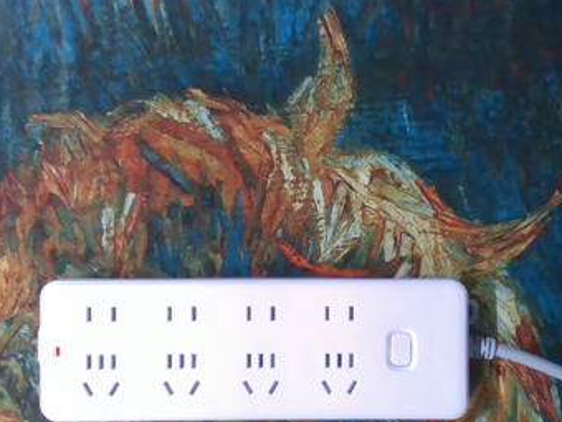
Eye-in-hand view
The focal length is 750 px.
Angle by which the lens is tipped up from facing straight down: 5°
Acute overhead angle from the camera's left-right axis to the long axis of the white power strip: 1°
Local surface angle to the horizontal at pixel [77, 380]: 2°
